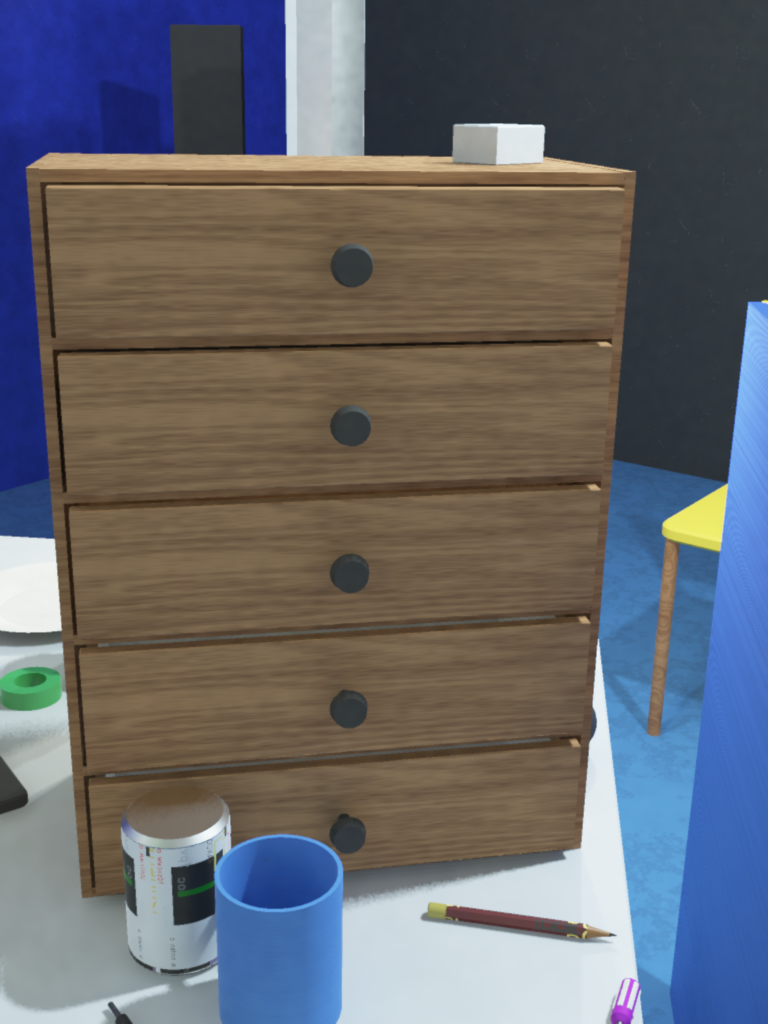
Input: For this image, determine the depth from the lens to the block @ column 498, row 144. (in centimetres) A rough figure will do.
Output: It's roughly 86 cm from the lens.
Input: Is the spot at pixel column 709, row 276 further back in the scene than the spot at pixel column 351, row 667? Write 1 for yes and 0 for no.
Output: 1
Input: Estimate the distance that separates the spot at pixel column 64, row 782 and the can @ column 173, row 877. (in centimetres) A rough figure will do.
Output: They're about 30 cm apart.
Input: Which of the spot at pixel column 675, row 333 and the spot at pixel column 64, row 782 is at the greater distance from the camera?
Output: The spot at pixel column 675, row 333, I'd say.
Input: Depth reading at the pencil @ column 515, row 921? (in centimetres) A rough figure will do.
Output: Somewhere near 88 cm.
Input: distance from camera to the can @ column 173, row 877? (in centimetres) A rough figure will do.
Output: The camera is 80 cm from the can @ column 173, row 877.
